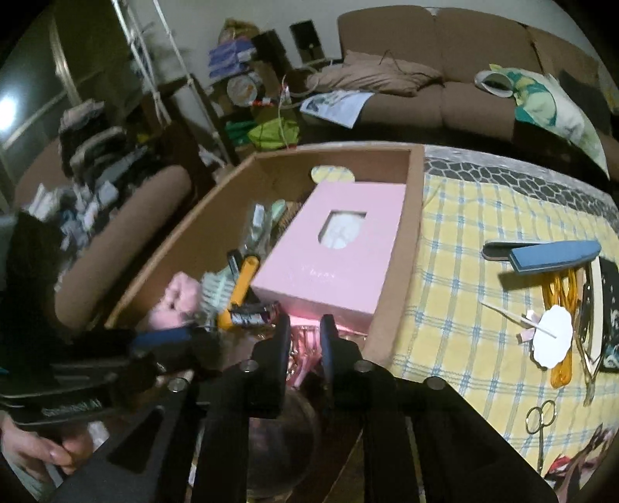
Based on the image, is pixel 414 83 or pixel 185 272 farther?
pixel 414 83

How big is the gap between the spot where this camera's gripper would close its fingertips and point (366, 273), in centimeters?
7.3

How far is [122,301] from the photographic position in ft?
0.606

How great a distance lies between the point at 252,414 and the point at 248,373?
0.049ft

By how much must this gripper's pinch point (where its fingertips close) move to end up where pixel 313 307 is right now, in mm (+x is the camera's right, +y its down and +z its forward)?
(6, 2, 53)

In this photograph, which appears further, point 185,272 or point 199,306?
point 185,272

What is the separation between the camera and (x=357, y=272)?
0.184m

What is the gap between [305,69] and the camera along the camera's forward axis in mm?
847

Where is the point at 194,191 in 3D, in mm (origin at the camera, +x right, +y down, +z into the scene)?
(-416, -247, 809)

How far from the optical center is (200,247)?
0.259 meters

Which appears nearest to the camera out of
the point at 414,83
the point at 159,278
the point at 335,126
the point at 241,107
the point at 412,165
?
the point at 412,165

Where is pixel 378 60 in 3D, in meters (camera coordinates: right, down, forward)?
(0.337, -0.889, 0.767)

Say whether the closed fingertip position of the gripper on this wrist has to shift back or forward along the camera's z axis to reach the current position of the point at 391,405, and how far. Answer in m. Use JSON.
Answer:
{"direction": "back", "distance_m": 0.069}

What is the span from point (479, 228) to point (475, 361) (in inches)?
6.35

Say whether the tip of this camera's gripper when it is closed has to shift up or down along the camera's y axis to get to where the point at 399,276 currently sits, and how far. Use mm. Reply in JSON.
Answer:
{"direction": "up", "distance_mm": 26}

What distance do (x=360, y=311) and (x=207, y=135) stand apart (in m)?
1.479

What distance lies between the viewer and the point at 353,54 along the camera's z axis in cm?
96.4

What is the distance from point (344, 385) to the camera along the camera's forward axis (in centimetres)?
7.4

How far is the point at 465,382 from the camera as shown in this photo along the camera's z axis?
0.452ft

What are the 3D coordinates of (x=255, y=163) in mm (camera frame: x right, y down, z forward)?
(-69, -131, 313)

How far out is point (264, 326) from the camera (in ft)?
0.514

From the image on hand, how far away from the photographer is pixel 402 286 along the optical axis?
4.60 inches

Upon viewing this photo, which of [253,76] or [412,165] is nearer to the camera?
[412,165]

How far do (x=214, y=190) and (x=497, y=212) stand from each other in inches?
14.52

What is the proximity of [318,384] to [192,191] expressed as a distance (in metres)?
0.849

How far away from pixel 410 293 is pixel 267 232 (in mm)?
176

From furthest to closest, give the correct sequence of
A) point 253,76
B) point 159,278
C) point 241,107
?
point 241,107 > point 253,76 > point 159,278
